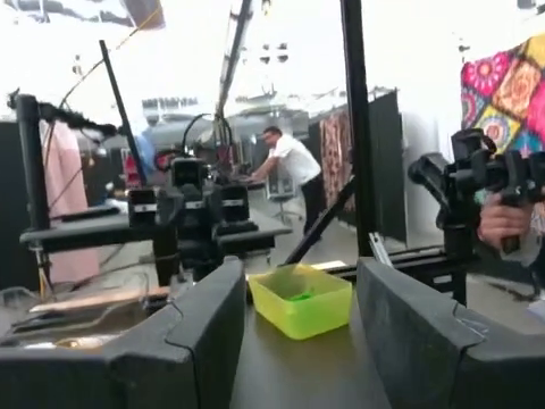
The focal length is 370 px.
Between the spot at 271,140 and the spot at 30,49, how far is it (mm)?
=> It's about 3097 millimeters.
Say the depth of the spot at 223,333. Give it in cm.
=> The camera is 7.5 centimeters from the spot at 223,333.
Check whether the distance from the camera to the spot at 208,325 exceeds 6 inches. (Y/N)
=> N
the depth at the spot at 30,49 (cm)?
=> It's 434.4 centimeters away.
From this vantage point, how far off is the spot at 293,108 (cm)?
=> About 506.9 centimeters.
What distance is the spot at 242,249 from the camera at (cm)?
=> Its depth is about 118.1 centimeters.
